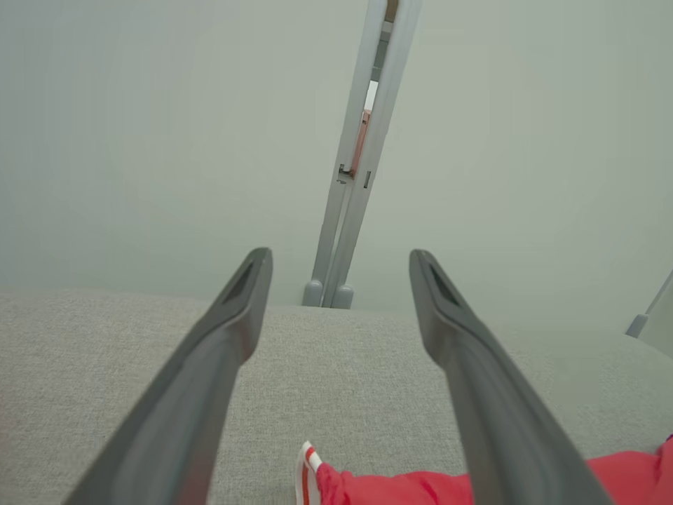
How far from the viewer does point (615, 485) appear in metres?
0.279

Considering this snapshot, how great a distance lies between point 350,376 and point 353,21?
548 mm

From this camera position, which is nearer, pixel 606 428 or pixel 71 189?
pixel 606 428

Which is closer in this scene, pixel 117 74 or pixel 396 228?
pixel 117 74

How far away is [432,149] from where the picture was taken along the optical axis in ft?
2.212

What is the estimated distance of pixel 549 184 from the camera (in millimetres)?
762

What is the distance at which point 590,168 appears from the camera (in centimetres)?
76.4

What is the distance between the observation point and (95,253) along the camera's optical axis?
25.75 inches

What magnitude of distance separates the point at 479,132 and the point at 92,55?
691 mm

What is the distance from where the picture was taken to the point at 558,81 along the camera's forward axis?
2.157 ft

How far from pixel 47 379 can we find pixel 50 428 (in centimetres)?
5.1

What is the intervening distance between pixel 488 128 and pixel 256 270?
711mm

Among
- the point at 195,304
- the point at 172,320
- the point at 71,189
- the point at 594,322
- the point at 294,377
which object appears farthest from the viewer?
the point at 594,322

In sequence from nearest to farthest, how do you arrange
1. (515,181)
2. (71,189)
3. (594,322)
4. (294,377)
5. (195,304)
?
(294,377), (195,304), (71,189), (515,181), (594,322)

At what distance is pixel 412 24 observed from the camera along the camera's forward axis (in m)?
0.566

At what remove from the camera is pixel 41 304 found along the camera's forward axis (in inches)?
14.15

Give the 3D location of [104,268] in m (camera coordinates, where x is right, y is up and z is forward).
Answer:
(-0.465, -0.032, 0.672)

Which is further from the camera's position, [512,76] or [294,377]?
[512,76]

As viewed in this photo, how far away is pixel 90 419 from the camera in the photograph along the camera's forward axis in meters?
0.250

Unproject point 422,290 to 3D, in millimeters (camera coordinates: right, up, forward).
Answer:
(23, -10, 94)

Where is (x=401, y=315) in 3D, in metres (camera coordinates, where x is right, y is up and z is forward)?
(0.094, -0.092, 0.508)

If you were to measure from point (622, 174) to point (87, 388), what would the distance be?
3.439ft

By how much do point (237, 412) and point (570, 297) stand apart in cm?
97.7
